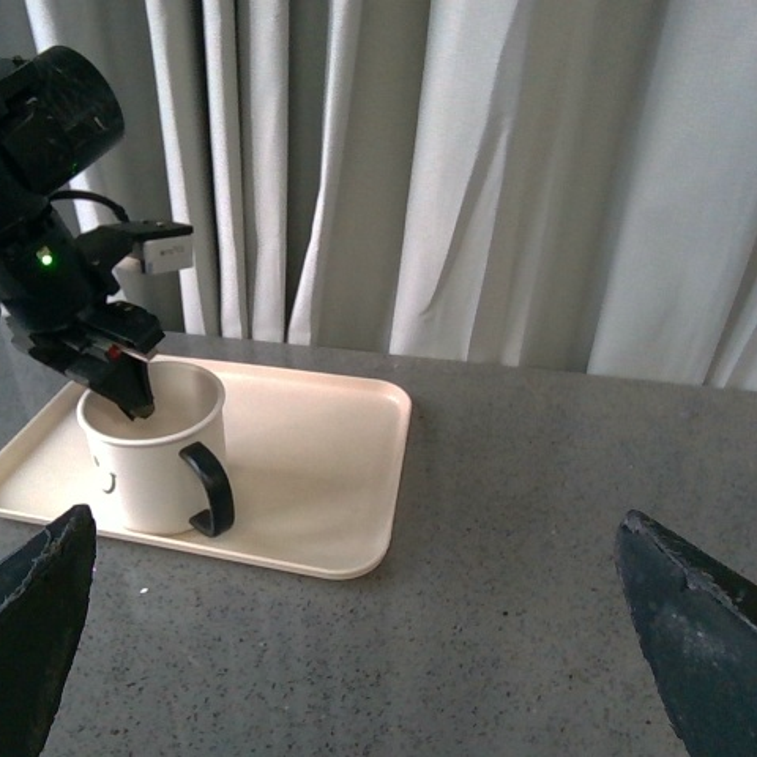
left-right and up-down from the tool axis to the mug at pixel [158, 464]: 10.0cm left, 16.8cm down
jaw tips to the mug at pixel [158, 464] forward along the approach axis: 23.8cm
